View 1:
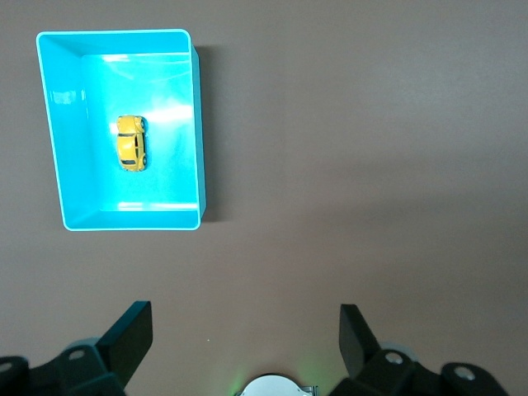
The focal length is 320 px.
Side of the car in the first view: left.
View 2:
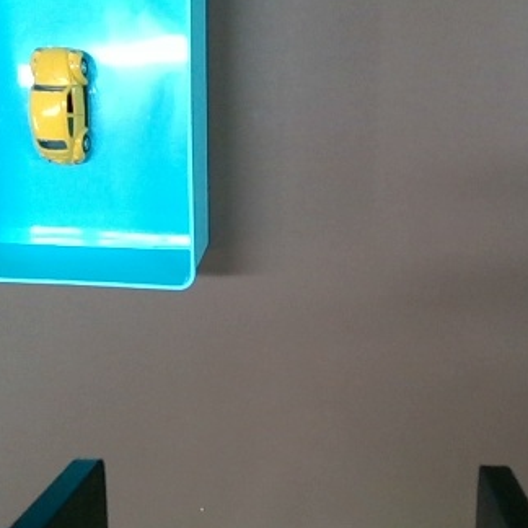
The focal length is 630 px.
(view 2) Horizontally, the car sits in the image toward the left.
